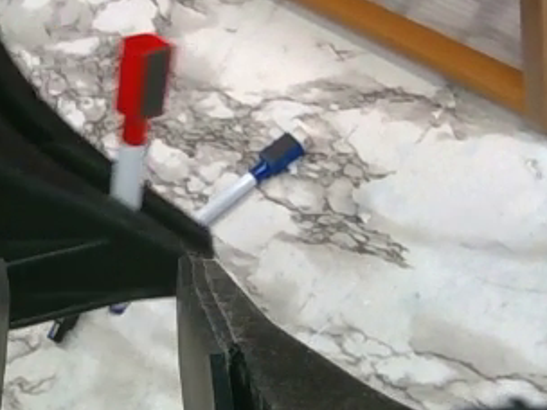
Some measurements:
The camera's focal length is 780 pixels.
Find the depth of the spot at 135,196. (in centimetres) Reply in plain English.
The spot at 135,196 sits 24.8 cm from the camera.

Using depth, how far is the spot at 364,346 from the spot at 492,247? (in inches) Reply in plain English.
The distance separating the spot at 364,346 and the spot at 492,247 is roughly 3.2 in.

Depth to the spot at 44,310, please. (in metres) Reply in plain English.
The distance from the camera to the spot at 44,310 is 0.252 m.

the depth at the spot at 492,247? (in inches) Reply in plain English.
Measured from the camera, the spot at 492,247 is 16.4 in away.

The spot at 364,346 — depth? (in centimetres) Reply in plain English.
Along the camera's viewing axis, the spot at 364,346 is 40.7 cm out.

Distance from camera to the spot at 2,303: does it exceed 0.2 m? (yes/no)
no

